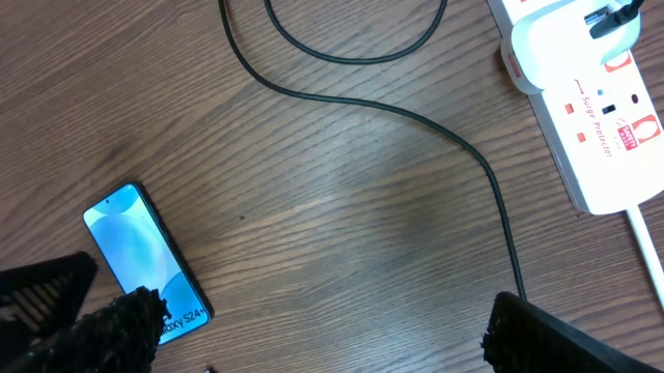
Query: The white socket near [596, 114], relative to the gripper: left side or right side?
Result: Right!
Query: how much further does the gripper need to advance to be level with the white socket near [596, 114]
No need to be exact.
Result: That'd be 16 centimetres.
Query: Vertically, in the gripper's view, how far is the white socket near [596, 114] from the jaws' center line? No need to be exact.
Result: About 2 centimetres up.
